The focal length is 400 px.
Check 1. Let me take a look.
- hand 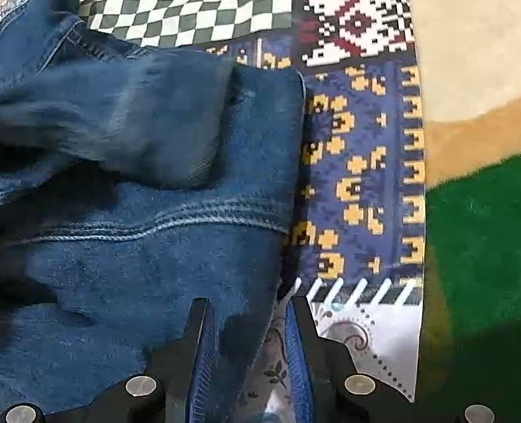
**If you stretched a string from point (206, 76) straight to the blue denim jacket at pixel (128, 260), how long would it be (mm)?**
95

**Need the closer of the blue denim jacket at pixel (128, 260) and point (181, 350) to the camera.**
point (181, 350)

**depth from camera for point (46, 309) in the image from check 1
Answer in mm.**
168

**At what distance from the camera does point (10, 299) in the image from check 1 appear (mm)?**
171

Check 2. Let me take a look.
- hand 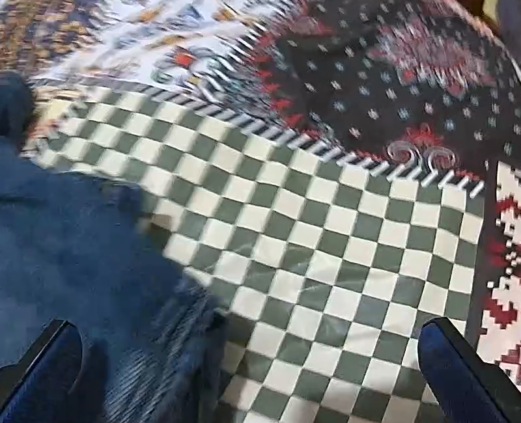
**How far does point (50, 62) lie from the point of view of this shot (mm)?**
364

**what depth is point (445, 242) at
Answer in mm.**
200

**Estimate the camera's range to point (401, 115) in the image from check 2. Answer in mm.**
249

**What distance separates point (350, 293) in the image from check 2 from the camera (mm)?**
195

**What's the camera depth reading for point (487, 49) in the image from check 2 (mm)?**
313

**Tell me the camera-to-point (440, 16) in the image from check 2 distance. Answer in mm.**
328

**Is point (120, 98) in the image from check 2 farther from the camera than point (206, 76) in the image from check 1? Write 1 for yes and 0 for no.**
1

